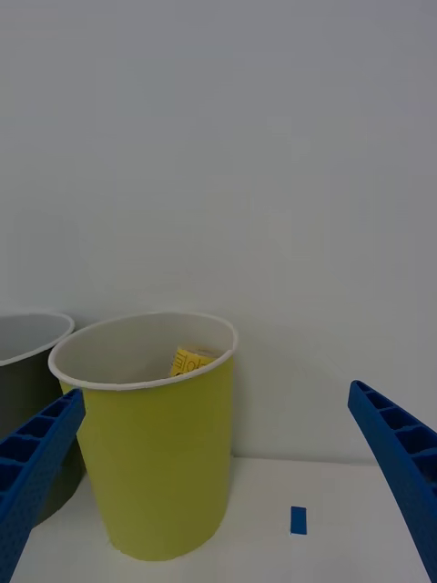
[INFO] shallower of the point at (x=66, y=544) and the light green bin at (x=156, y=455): The light green bin at (x=156, y=455)
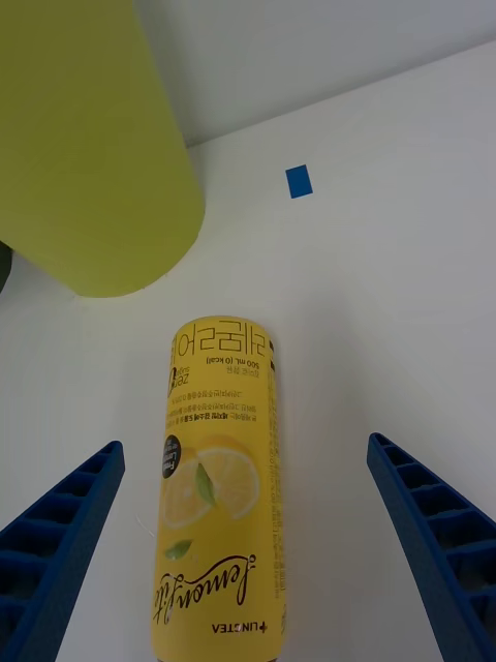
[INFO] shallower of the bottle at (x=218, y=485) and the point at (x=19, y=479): The bottle at (x=218, y=485)
